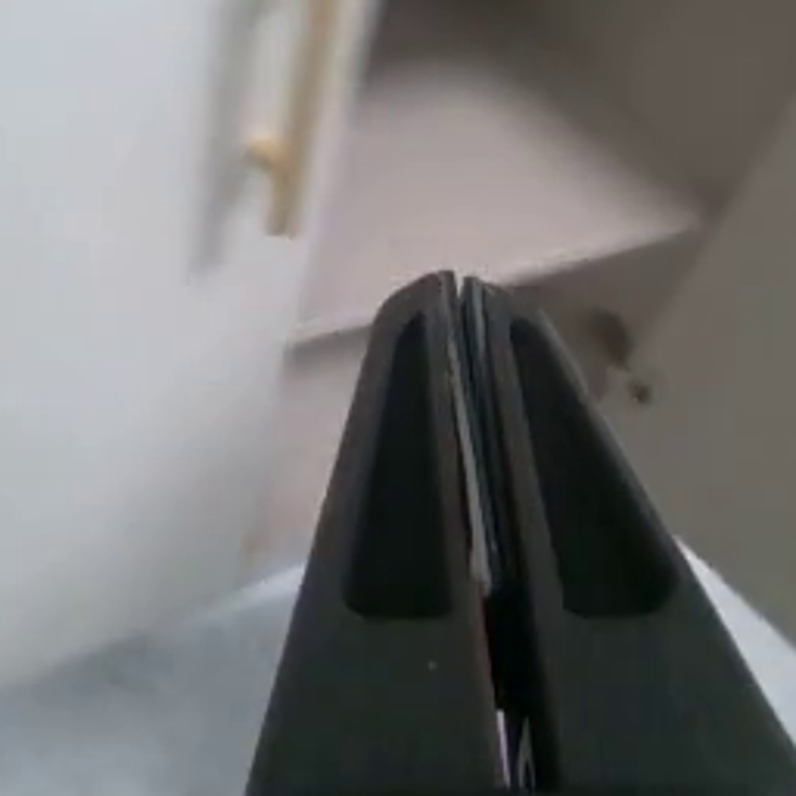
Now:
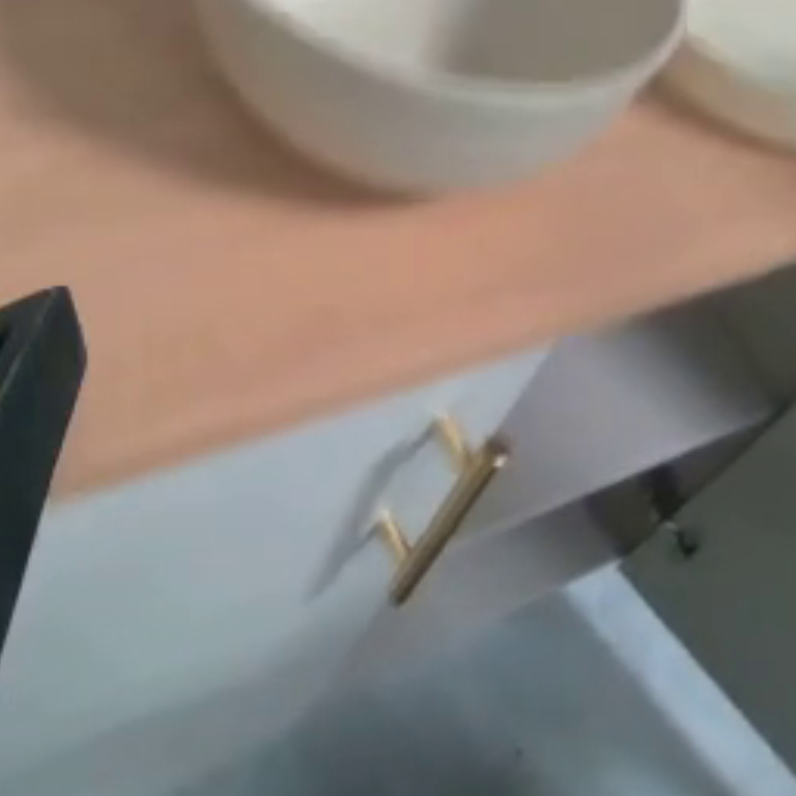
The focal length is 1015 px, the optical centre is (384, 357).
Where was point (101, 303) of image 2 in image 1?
out of view
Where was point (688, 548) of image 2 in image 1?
[642, 398]
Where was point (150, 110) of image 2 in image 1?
out of view
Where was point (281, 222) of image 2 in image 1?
out of view
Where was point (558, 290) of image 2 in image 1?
out of view
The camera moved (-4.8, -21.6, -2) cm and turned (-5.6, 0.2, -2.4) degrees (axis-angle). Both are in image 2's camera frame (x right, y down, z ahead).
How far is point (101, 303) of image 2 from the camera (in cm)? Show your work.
Match in image 1: out of view, so can't triangulate
Estimated depth ≈ 24.2 cm
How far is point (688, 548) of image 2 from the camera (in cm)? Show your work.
Match in image 1: (642, 398)
Lens distortion: small
With the camera's turn undone = (642, 398) rotated by (5.6, -0.2, 2.4) degrees = (638, 309)
Parallax in y = 309 − 548 = -239 px
Pixels from centre = 309 − 357 = -48 px
Depth = (focal length × move down − pixels from centre × move ahead) / parallax = (1015 × (-21.6) − (-48) × (-2)) / (-239) = (-21924 − 96) / (-239) = -22020 / (-239) = 92.1 cm
